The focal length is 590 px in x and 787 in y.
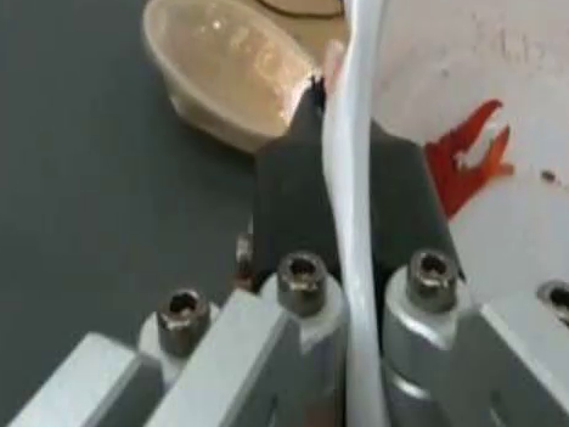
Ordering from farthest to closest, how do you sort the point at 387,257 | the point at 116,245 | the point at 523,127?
the point at 116,245 → the point at 523,127 → the point at 387,257

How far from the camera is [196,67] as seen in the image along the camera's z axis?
62.7 centimetres

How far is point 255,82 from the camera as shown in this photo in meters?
0.649

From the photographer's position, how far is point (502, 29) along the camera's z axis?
0.188 meters

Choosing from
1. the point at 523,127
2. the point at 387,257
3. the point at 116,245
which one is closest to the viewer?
the point at 387,257

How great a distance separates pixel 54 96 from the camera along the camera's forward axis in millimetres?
564

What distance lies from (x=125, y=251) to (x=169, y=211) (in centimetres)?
5.5

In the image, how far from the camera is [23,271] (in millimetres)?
474

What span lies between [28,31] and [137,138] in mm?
143

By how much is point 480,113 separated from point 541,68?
0.087ft

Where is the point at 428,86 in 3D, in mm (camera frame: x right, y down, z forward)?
(45, -30, 183)

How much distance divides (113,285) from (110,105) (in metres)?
0.157

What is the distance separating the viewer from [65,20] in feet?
2.014

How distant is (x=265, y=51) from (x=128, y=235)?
0.734 feet

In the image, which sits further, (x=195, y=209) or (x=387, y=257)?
(x=195, y=209)

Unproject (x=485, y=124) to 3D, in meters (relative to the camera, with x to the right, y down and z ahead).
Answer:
(0.065, -0.022, 0.190)

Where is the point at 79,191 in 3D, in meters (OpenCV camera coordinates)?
(-0.185, -0.015, 0.529)

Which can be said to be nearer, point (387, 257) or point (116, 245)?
point (387, 257)

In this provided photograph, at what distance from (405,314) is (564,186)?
0.422ft

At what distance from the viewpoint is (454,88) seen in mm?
187

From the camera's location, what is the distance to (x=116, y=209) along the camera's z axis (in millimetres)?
535

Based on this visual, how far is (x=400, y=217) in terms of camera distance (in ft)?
0.355
